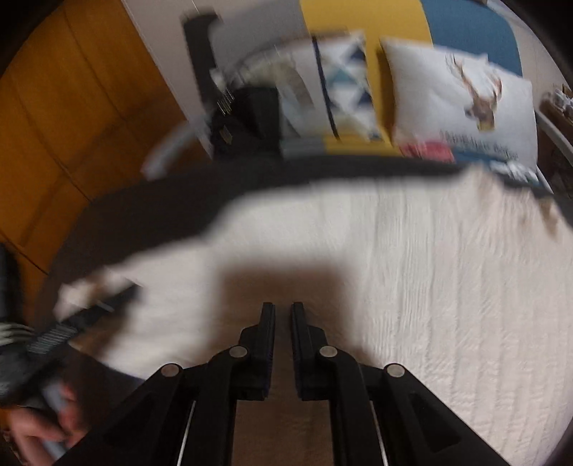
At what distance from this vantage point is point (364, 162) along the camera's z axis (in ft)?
0.61

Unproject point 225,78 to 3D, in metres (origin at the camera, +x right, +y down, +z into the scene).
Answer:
(-0.197, -0.590, 0.566)

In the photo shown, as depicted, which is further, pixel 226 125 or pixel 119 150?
pixel 119 150

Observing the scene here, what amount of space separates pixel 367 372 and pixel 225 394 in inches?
1.98

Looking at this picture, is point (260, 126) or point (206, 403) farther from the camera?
point (260, 126)

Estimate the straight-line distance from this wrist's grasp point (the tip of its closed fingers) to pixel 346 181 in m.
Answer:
0.12

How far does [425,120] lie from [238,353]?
0.62 metres

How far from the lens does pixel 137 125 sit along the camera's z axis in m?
0.81

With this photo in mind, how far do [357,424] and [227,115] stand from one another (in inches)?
27.78

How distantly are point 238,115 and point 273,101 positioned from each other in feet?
0.35

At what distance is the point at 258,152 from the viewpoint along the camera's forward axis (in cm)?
51.2

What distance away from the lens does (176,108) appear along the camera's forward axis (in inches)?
39.19

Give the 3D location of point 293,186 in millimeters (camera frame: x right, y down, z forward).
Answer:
(10, -58, 196)

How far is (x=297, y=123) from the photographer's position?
1.831 feet

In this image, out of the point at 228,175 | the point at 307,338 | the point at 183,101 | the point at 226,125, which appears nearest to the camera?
the point at 307,338

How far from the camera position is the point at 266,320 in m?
0.10

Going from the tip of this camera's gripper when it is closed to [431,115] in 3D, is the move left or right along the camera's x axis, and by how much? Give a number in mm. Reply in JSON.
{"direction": "right", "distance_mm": 376}

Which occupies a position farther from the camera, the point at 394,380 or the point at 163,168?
the point at 163,168

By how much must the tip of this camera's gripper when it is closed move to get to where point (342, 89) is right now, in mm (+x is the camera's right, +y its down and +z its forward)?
(155, -452, 313)

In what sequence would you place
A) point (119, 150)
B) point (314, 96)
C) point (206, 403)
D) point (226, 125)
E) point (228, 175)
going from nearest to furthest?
point (206, 403) → point (228, 175) → point (314, 96) → point (226, 125) → point (119, 150)

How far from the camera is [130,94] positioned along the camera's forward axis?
698 mm

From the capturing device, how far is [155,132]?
922mm

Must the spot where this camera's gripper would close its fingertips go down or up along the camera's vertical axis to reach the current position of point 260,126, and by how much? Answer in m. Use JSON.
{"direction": "up", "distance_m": 0.342}

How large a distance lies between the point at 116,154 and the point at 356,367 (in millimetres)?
1173

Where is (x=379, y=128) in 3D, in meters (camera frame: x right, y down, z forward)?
(0.282, -0.352, 0.522)

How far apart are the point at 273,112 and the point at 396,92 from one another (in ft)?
1.13

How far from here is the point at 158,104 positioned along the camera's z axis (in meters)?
0.88
